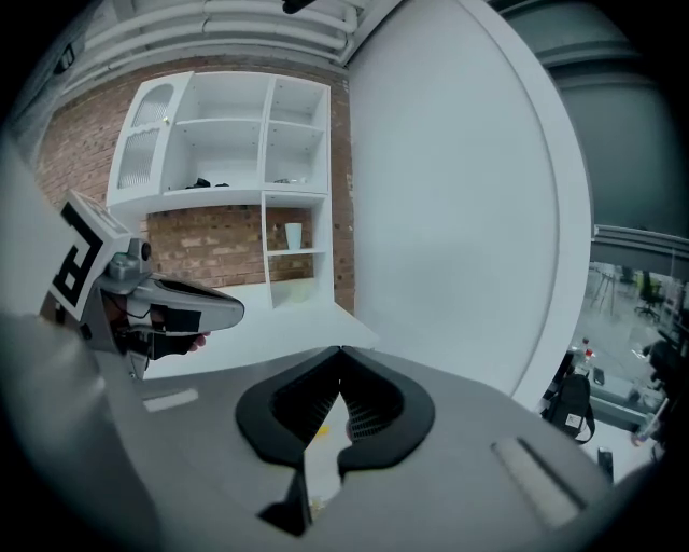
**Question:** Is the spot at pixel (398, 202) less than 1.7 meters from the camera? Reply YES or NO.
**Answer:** YES

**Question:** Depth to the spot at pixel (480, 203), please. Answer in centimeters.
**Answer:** Depth: 42.5 centimeters.

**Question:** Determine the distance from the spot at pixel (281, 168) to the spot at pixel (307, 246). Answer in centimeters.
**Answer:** Just about 49.0 centimeters.

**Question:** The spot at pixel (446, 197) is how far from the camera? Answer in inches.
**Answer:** 21.0 inches, roughly.

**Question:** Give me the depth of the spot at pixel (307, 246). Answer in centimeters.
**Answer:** The camera is 102.0 centimeters from the spot at pixel (307, 246).

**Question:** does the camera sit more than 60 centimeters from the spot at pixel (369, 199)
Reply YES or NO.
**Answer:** YES

